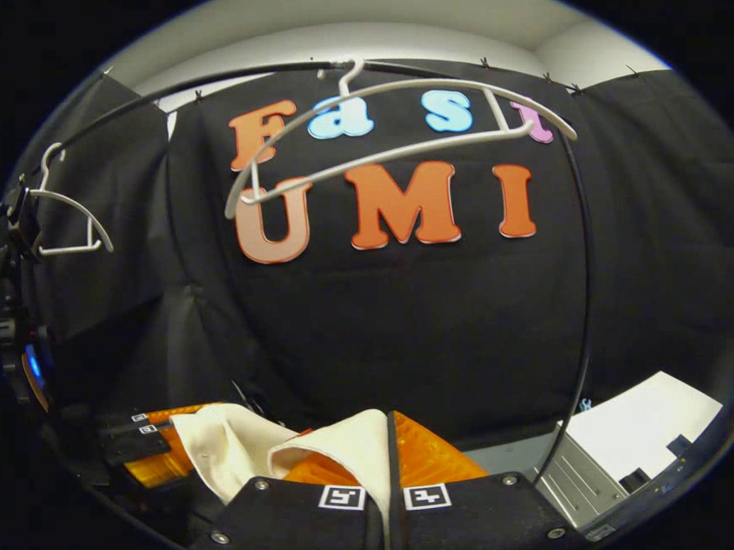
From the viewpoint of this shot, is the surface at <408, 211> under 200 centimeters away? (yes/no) Yes.
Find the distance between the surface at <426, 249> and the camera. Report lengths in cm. ~82.6 centimeters.
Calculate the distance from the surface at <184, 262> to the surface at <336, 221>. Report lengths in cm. ~58.3 centimeters.
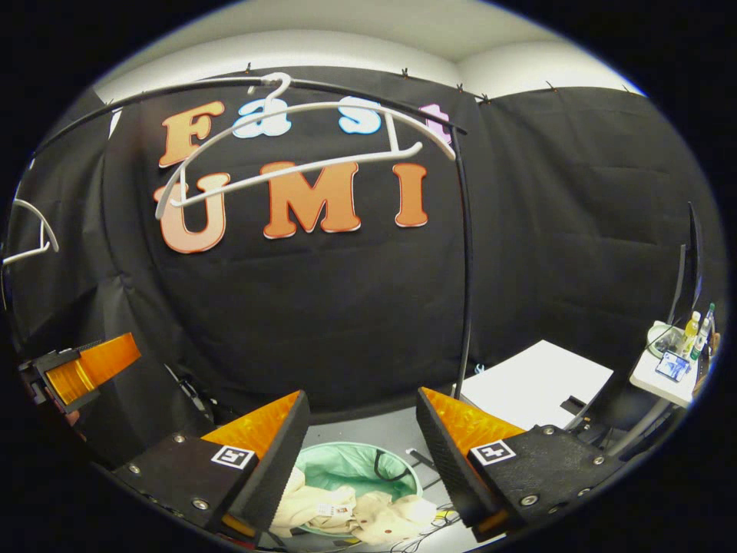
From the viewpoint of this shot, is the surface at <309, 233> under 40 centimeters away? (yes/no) No.
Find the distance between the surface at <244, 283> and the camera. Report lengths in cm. ~78.7 centimeters.
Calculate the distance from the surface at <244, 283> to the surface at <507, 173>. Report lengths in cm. ~149.0 centimeters.
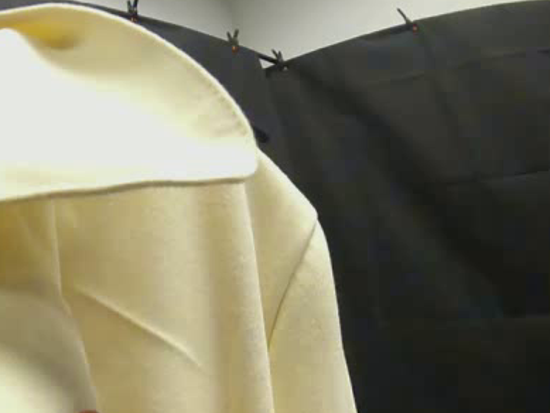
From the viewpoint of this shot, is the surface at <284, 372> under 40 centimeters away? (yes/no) Yes.
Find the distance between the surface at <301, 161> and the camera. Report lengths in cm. ~155.6 centimeters.
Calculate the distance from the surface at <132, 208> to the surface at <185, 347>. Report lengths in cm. ~5.2 centimeters.
